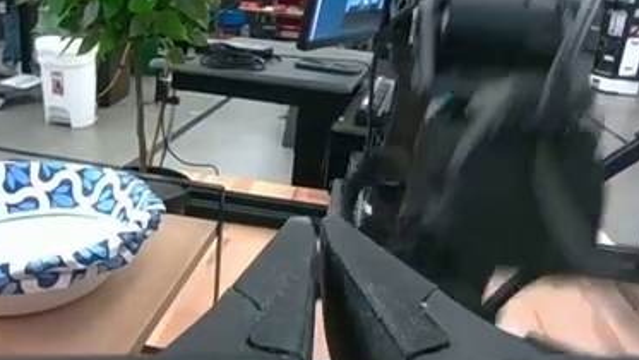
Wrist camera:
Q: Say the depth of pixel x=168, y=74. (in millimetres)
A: Pixel x=168, y=74 sits about 1217 mm away.
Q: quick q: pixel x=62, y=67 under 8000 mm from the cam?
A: yep
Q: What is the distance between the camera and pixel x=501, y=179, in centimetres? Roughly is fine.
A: Roughly 23 cm.
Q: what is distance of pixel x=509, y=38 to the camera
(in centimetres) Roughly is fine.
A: It's about 29 cm away.
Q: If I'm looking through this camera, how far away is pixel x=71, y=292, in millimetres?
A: I'd say 319 mm.
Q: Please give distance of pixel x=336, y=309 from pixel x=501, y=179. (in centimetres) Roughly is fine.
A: 16 cm or so.
